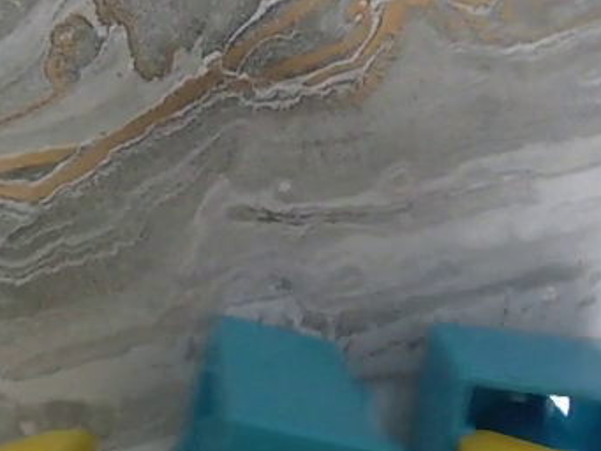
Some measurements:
> Estimate depth: the veined marble-look tabletop at (215, 51).
9.5 cm
> Estimate depth: the small boxy light-blue plastic lego at (277, 448).
7.5 cm
> Estimate depth: the point at (483, 238).
10.7 cm
> Estimate depth: the point at (445, 363).
9.8 cm
> Estimate depth: the point at (349, 291).
10.5 cm
> Estimate depth: the point at (291, 316).
10.5 cm
> How far apart are the small boxy light-blue plastic lego at (277, 448) and the veined marble-look tabletop at (215, 51) in real space, point to point?
5.3 cm
